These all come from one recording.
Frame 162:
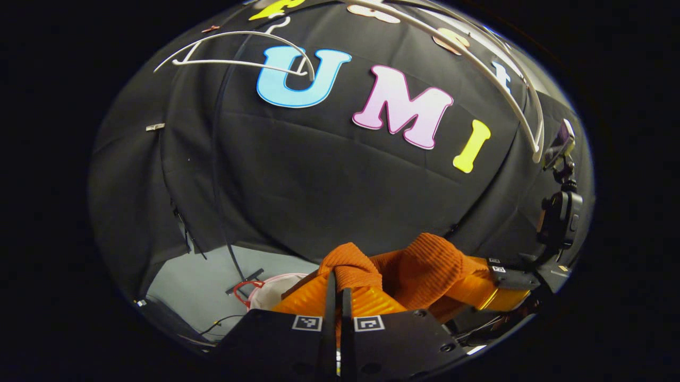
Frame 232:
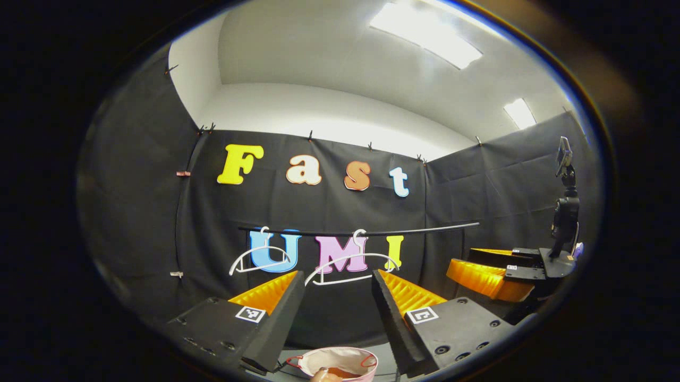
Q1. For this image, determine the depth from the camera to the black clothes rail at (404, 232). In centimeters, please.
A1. 50.0 cm.

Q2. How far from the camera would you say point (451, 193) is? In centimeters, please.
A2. 102.1 cm.

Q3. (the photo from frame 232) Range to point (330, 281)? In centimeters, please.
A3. 92.6 cm.

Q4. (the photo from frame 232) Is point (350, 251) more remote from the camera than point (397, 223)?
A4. No.

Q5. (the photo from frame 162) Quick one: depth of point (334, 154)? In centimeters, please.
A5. 61.0 cm.

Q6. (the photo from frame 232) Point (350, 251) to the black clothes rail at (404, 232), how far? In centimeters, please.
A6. 61.6 cm.

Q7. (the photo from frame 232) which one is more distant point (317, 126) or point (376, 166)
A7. Point (317, 126).

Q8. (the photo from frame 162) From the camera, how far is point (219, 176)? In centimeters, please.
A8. 66.5 cm.

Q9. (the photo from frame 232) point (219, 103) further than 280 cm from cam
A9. No.

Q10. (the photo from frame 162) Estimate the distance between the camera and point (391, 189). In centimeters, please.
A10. 69.2 cm.

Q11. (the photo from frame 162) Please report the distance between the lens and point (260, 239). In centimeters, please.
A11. 89.9 cm.

